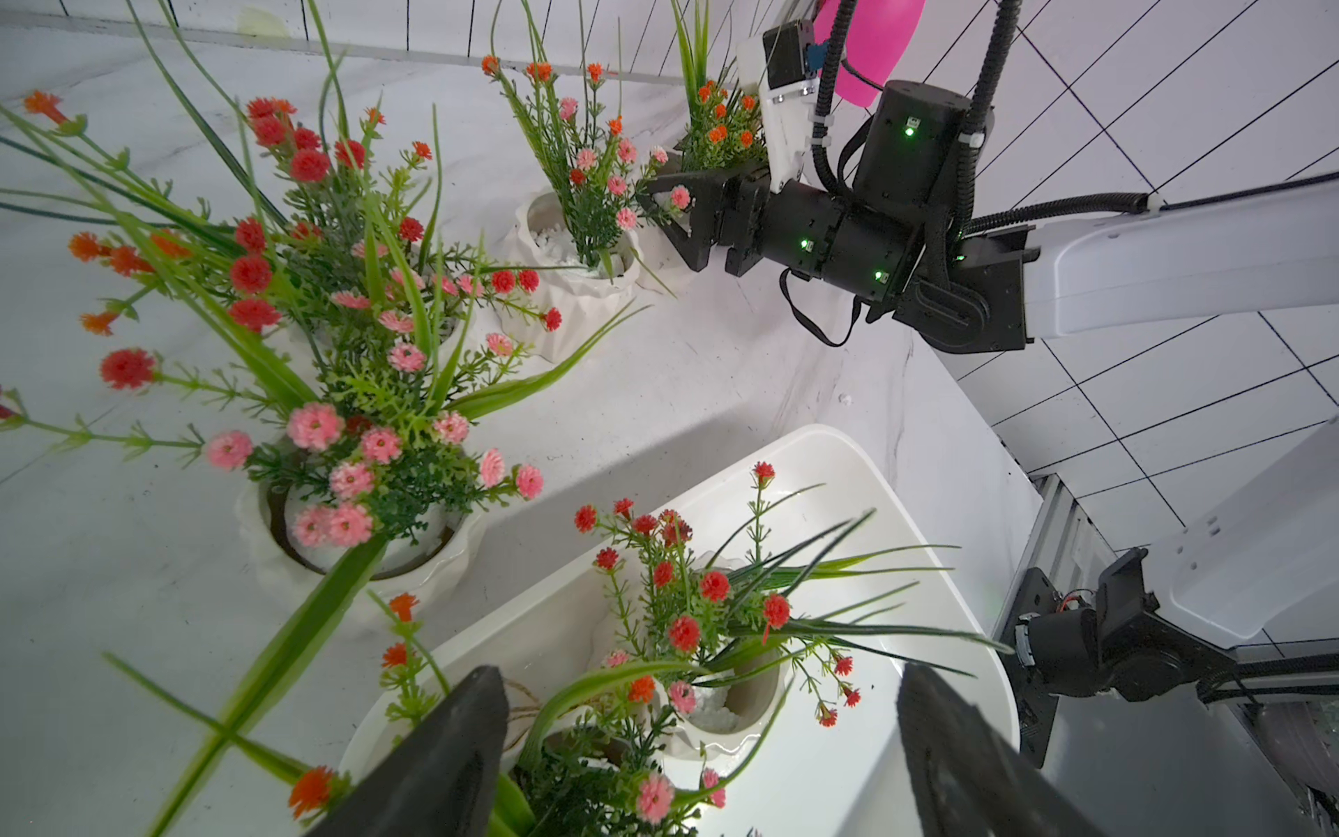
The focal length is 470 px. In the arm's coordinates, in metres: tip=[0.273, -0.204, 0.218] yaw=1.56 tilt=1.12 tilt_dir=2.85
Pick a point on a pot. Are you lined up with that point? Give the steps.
Pot: at (588, 298)
Going straight down, the gripper lands at: (604, 702)
Error right in the image ≈ -0.005 m
Error up in the image ≈ 0.216 m
Image right, in the arm's axes = (cos(yaw), sin(yaw)) = (cos(1.56), sin(1.56)) = (0.011, 1.000)
Image up, in the arm's axes = (-sin(yaw), cos(yaw)) = (-1.000, 0.011)
Move = error right × image right + error up × image up = -0.005 × (0.011, 1.000) + 0.216 × (-1.000, 0.011) = (-0.216, -0.003) m
New position = tip + move = (0.273, -0.204) + (-0.216, -0.003) = (0.057, -0.207) m
Distance to move = √((-0.216)² + (-0.003)²) = 0.216 m
Lined up (within 0.02 m)? 0.216 ≥ 0.02, so no
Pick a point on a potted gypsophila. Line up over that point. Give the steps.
Potted gypsophila: at (374, 480)
Going straight down, the gripper lands at: (604, 702)
Error right in the image ≈ -0.073 m
Error up in the image ≈ 0.049 m
Image right, in the arm's axes = (cos(yaw), sin(yaw)) = (cos(1.56), sin(1.56)) = (0.011, 1.000)
Image up, in the arm's axes = (-sin(yaw), cos(yaw)) = (-1.000, 0.011)
Move = error right × image right + error up × image up = -0.073 × (0.011, 1.000) + 0.049 × (-1.000, 0.011) = (-0.050, -0.072) m
New position = tip + move = (0.273, -0.204) + (-0.050, -0.072) = (0.223, -0.276) m
Distance to move = √((-0.050)² + (-0.072)²) = 0.088 m
Already lined up (within 0.02 m)? 0.088 ≥ 0.02, so no
